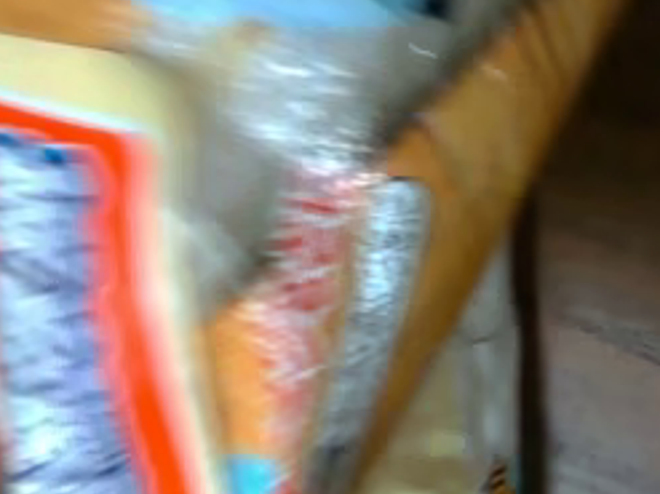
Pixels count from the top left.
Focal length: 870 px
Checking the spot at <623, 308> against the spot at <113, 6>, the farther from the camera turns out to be the spot at <623, 308>.
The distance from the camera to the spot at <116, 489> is 0.113 m.
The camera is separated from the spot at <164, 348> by 0.103 m.
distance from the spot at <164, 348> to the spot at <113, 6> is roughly 0.039 m
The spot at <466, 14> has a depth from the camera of 0.096 m.
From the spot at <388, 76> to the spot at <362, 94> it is 0.003 m.
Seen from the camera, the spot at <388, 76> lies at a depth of 0.094 m.
